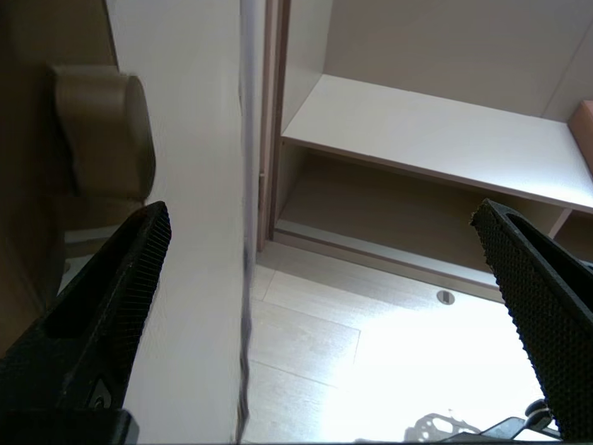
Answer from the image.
- What is the depth value of the point at x=383, y=266 in m?
- approx. 1.31m
- Which is nearest the camera out of the point at x=576, y=358 and the point at x=334, y=57?
- the point at x=576, y=358
- Which has the larger distance to the camera, the point at x=343, y=196 or the point at x=477, y=368?
- the point at x=343, y=196
- Estimate the camera's range to the point at x=444, y=137. I need it in m.
- approx. 1.22m
- I want to know how far the point at x=585, y=50 is from the camera. I need it in m.
- approx. 1.21m
- Using depth, how far is the point at x=343, y=196 from the point at x=383, y=266 in m?
- approx. 0.32m
